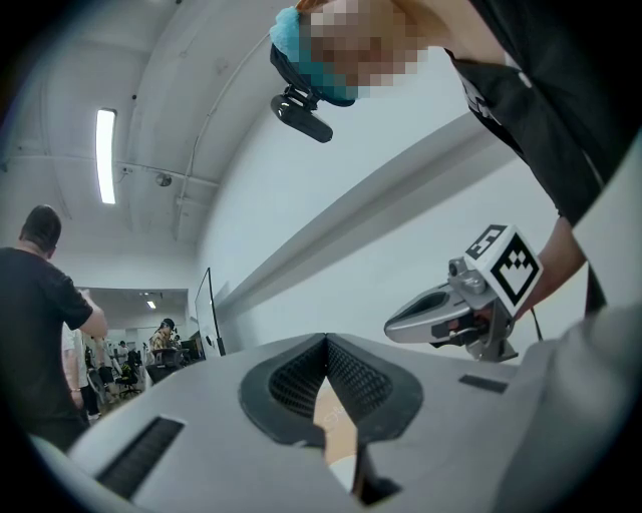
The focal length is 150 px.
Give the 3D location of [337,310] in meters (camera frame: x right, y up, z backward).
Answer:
(0.069, -0.251, -0.686)

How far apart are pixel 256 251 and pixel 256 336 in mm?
810

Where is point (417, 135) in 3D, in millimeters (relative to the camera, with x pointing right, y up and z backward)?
(289, 370, -342)

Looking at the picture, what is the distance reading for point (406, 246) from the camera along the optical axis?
1.682 feet

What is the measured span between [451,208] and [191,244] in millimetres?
3786

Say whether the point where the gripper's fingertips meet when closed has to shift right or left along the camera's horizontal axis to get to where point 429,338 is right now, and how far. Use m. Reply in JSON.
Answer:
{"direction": "right", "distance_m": 0.114}

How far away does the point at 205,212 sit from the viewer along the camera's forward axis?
207.2 cm

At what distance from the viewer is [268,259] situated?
77.6cm

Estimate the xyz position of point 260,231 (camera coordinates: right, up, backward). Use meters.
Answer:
(-0.366, 0.147, -0.844)

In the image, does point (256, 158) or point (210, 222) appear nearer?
point (256, 158)

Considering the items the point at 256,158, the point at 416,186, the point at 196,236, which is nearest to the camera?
the point at 416,186

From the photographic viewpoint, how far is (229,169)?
1.49m

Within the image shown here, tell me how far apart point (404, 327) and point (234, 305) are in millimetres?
1741

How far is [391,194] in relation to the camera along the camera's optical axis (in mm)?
547

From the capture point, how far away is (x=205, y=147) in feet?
4.05

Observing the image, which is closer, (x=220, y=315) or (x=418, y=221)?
(x=418, y=221)

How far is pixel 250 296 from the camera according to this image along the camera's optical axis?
122.6 centimetres

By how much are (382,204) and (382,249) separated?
18.4cm

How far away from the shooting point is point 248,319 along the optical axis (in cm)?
126.0

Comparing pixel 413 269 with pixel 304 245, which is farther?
pixel 304 245

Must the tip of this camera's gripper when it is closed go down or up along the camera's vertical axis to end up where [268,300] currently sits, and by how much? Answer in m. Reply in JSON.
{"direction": "down", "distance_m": 0.263}

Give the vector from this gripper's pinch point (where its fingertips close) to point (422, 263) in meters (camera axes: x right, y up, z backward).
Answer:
(0.343, 0.032, -0.366)

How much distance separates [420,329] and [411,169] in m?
0.56

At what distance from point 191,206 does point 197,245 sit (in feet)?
3.37

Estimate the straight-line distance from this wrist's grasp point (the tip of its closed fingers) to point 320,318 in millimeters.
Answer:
688

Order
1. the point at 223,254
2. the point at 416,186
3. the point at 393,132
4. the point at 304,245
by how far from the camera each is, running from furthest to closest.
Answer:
the point at 223,254 → the point at 304,245 → the point at 416,186 → the point at 393,132

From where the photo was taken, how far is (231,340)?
159.6 cm
